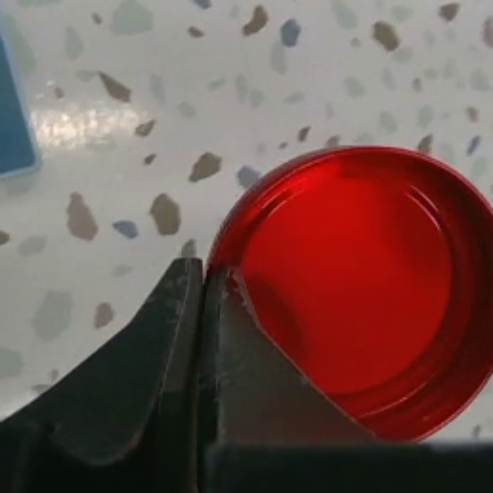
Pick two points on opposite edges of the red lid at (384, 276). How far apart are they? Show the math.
True size: about 6.2 cm
Endpoints: (282, 168), (484, 382)
Apparent size = sqrt((484 - 282)^2 + (382 - 168)^2) = 294 px
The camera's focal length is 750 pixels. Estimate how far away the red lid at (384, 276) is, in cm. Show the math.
Depth = focal length * true size / apparent size = 750 * 6.2 / 294 = 15.8 cm
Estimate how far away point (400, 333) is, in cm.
16.0
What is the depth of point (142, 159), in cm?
33.1
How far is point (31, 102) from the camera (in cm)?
30.4
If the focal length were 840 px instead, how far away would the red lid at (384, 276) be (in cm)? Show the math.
Depth = focal length * true size / apparent size = 840 * 6.2 / 294 = 17.7 cm
